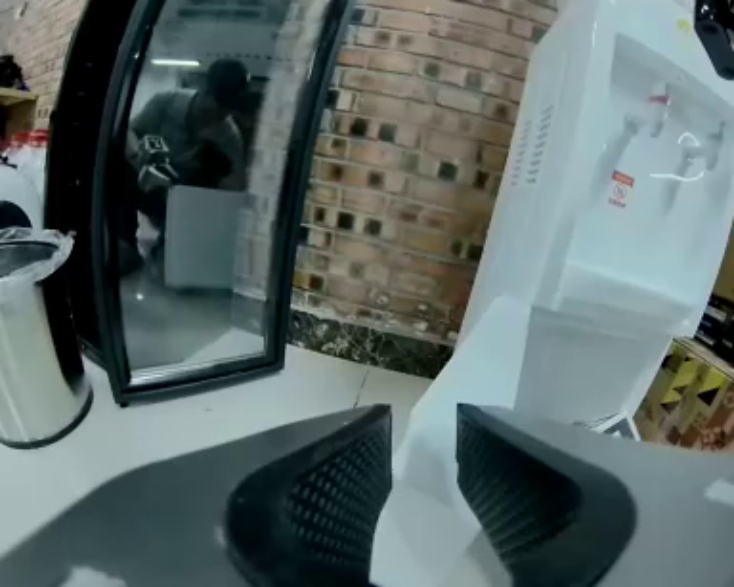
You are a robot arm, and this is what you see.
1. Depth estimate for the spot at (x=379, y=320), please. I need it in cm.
79.3 cm
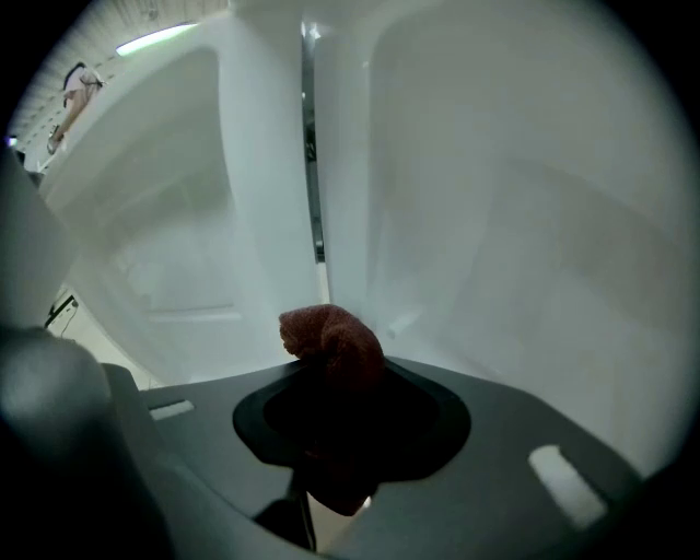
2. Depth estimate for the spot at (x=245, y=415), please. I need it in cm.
4.2 cm
